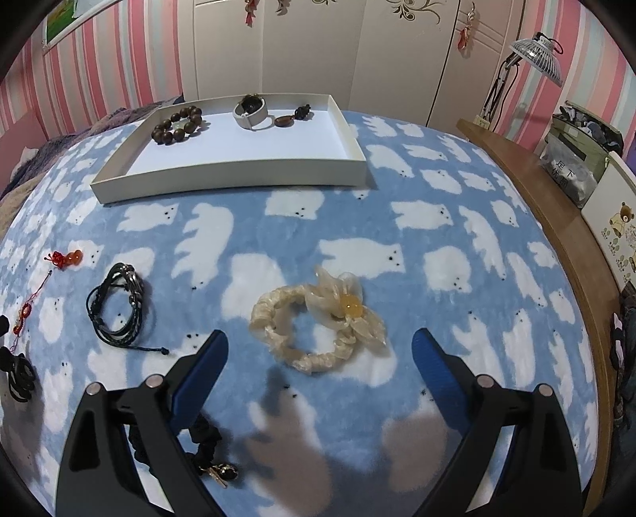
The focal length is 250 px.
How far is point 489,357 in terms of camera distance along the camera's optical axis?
0.522 feet

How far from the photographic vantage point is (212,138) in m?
0.300

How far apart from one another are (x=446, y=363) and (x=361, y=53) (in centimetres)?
114.1

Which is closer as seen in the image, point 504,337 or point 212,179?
point 504,337

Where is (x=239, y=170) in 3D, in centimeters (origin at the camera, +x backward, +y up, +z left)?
(-22.1, 8.9, 7.8)

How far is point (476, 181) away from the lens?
1.008 feet

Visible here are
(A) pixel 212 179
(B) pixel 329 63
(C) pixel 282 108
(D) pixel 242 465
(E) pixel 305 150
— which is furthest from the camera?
(B) pixel 329 63

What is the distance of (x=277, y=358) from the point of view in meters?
0.150

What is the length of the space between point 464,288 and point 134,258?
0.304 meters

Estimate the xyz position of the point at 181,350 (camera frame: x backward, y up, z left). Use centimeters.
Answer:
(-14.3, -6.2, 9.5)

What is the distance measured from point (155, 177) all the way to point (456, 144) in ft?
1.612

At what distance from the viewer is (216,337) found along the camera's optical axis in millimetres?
99

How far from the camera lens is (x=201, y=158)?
26.9 centimetres

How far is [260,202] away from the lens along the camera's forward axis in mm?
232

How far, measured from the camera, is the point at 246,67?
77.6 cm

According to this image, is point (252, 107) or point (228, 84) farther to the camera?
point (228, 84)

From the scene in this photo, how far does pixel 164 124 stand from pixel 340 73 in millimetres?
859
